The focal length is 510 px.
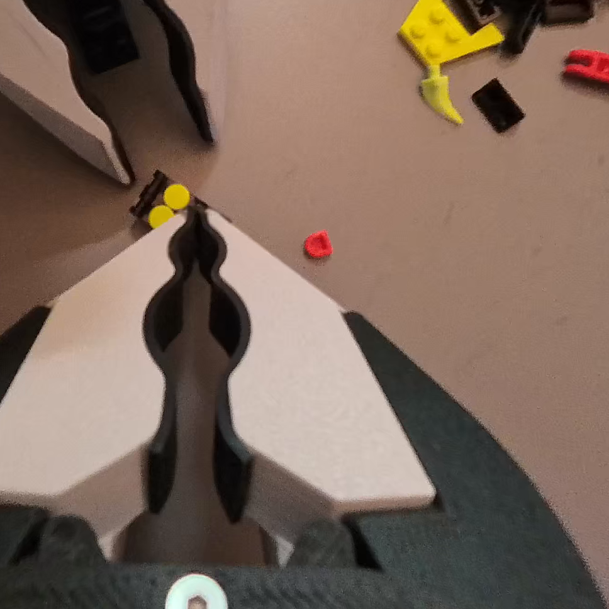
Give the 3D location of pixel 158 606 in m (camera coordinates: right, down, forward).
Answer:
(-0.015, 0.029, 0.051)

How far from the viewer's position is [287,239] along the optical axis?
0.552 feet

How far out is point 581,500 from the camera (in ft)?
0.634

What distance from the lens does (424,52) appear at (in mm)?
170

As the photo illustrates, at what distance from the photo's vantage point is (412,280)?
0.584ft

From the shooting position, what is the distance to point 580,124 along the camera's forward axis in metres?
0.186

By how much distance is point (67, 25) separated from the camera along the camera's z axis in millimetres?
148

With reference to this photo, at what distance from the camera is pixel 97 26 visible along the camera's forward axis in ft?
0.468

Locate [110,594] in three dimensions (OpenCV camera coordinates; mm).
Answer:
(-20, 29, 51)

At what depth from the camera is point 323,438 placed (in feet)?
0.247

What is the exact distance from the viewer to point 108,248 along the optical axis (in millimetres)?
156
